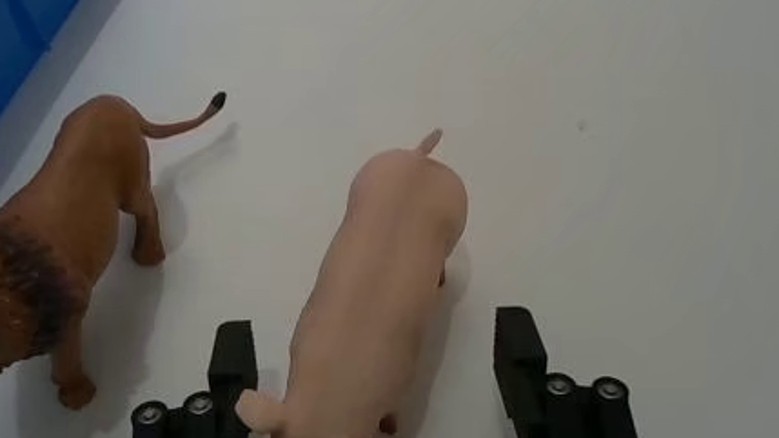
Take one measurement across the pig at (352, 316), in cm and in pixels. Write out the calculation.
True size ≈ 2.9 cm
Opposite edges: (310, 295), (424, 352)
Size in pixels = √((424 - 310)² + (352 - 295)²) = 127 px
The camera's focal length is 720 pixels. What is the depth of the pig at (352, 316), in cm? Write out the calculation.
Distance = focal length × true size / size in pixels = 720 × 2.9 / 127 = 16.4 cm
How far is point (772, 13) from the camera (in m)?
0.276
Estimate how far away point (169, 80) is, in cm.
25.3
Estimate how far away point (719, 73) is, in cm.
25.7
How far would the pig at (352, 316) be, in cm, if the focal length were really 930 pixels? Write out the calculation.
Distance = focal length × true size / size in pixels = 930 × 2.9 / 127 = 21.2 cm
